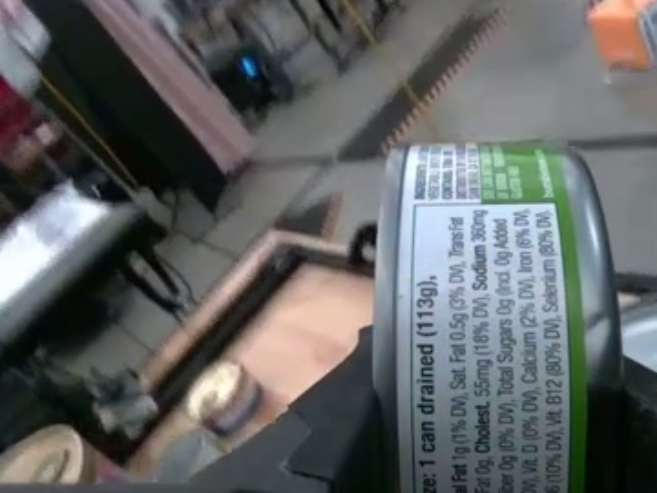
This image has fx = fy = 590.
> The green-label tin at pixel (499, 338) to pixel (269, 50), how far, in feet? Answer in a sentence.
My estimate is 19.2 ft.
> Pixel (417, 349) to pixel (258, 37), how far, in feet? Answer in a sentence.
My estimate is 18.9 ft.
> Pixel (154, 123) to pixel (83, 309), how far, in feet? Answer in a sentence.
My estimate is 11.0 ft.
> Pixel (438, 41) to pixel (387, 473), how far, in feet? Answer in a sentence.
My estimate is 14.2 ft.
> Along the viewing direction, how far away is pixel (417, 349), in feet? Answer in a sentence.
Its depth is about 0.3 ft.
> Along the viewing direction, how far away is pixel (269, 50), in feet? Tell me briefly.
Roughly 18.5 ft from the viewpoint.
> Next: pixel (83, 309) or the green-label tin at pixel (499, 338), which is closer to the camera? Answer in a sentence.
The green-label tin at pixel (499, 338) is closer.
> What is the depth value of pixel (438, 41), in feet? Tell me briefly.
Around 13.4 ft.
